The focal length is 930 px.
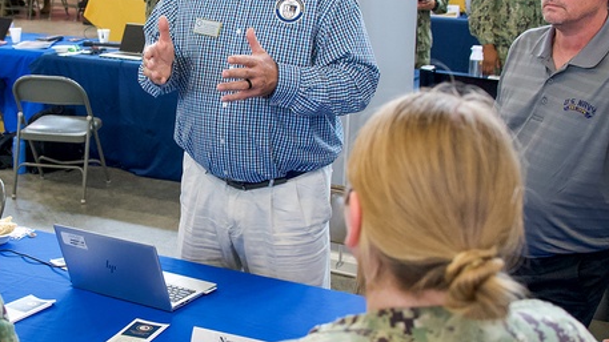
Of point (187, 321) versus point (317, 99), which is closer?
point (187, 321)

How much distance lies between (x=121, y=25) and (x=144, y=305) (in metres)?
6.76

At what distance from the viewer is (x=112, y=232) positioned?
186 inches

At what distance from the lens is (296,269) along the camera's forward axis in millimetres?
2593

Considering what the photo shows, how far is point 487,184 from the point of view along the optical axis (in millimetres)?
955

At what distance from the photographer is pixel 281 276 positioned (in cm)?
259

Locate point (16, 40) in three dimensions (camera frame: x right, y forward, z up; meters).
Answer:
(-1.91, 6.02, 0.87)

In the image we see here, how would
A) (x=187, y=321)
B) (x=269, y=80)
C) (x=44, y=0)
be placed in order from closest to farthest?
(x=187, y=321) < (x=269, y=80) < (x=44, y=0)

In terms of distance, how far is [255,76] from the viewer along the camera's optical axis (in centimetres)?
238

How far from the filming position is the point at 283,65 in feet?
8.08

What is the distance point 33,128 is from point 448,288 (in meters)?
4.42

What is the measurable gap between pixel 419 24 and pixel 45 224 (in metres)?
2.86

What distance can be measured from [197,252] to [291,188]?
0.34 meters

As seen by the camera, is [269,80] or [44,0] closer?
[269,80]

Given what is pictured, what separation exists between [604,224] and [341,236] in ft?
2.25

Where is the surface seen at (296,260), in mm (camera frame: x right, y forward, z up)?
(-24, 2586, -249)

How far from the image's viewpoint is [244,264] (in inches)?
104

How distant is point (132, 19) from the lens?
8480 mm

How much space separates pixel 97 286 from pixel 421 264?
53.4 inches

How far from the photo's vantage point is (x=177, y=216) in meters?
4.93

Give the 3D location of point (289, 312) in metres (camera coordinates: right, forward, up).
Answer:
(-0.03, 2.11, -0.32)

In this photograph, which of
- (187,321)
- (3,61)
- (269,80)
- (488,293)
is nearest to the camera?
(488,293)

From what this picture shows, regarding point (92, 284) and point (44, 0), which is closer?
point (92, 284)
